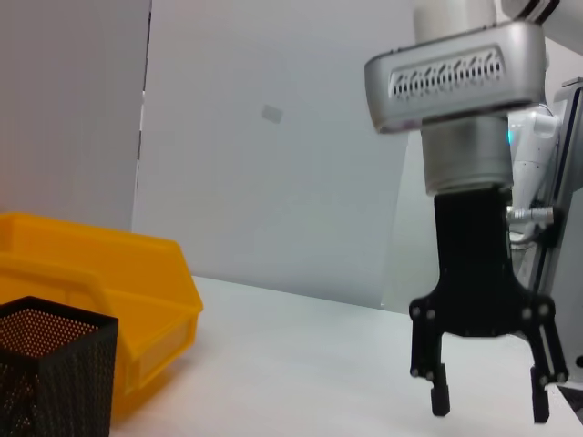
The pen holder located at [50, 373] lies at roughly 29.9 cm from the camera.
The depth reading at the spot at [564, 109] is 186.8 cm.
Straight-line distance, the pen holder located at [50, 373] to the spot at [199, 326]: 35.7 cm.
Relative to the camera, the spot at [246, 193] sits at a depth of 83.7 cm.
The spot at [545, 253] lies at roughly 191.3 cm from the camera.
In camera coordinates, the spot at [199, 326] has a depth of 65.2 cm.
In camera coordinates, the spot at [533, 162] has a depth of 174.3 cm.
